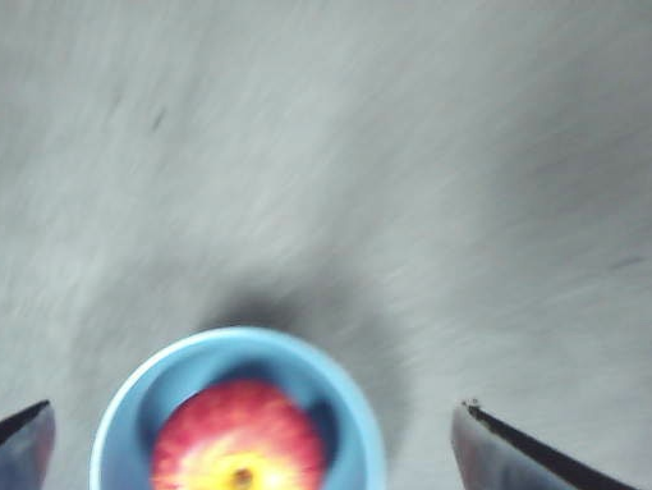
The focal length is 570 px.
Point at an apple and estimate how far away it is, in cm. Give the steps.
Location: (238, 459)
Opposite edges: (151, 470), (324, 470)
Size in pixels = 324 - 151 = 173 px
Actual size ≈ 7.1 cm
Depth = focal length × actual size / size in pixels = 570 × 7.1 / 173 = 23.4 cm
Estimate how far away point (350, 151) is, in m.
0.299
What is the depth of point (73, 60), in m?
0.305
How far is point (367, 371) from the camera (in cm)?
29.7
